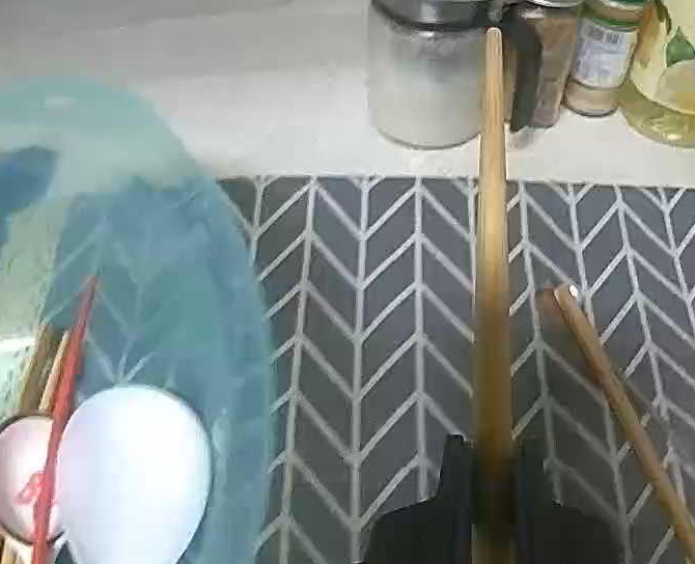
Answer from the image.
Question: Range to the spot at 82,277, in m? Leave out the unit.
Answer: 0.31

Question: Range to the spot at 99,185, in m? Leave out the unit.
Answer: 0.24

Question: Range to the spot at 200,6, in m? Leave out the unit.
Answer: 0.40

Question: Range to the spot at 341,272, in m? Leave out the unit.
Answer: 0.32

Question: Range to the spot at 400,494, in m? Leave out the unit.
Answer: 0.25

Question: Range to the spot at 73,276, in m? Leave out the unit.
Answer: 0.31

